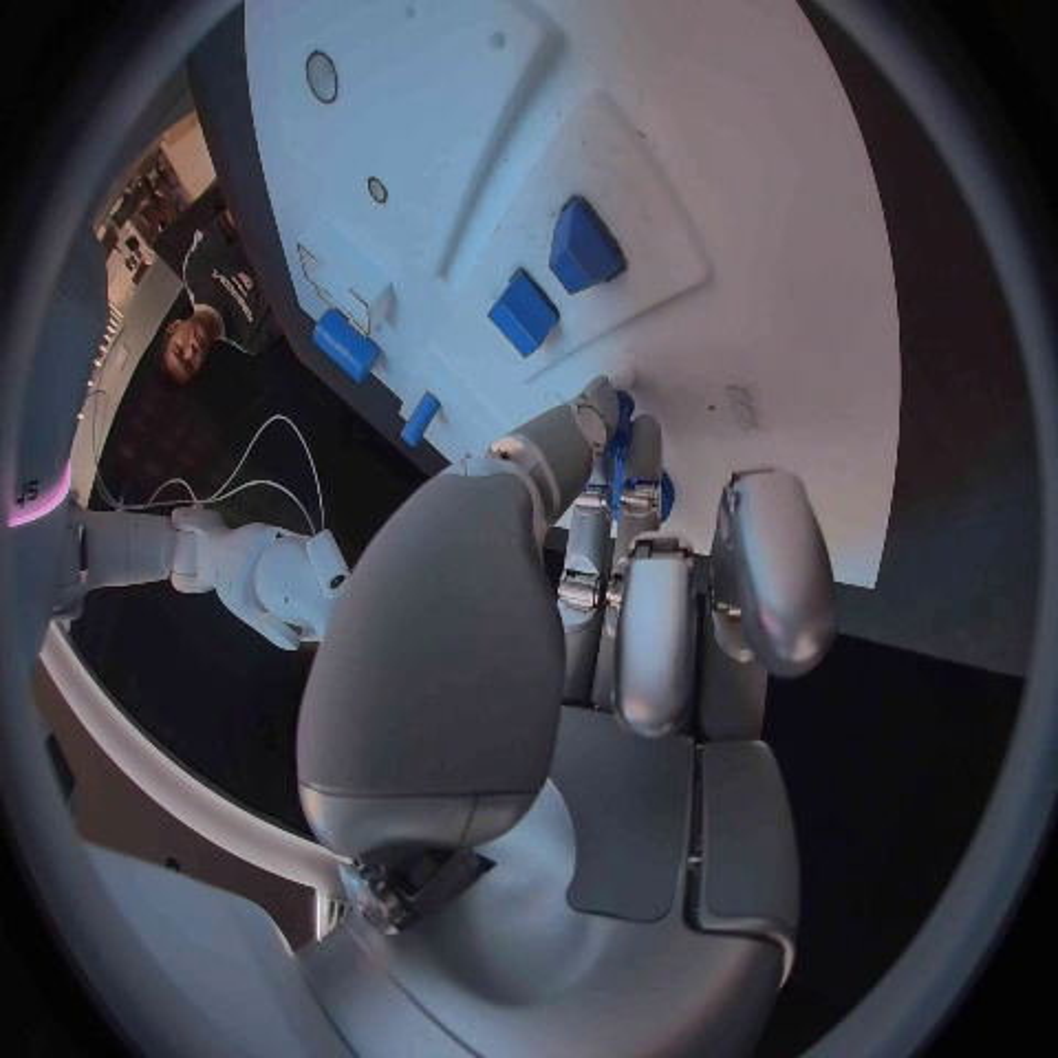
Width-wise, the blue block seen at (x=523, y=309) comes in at 2 cm.
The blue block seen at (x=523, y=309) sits 10 cm from the camera.
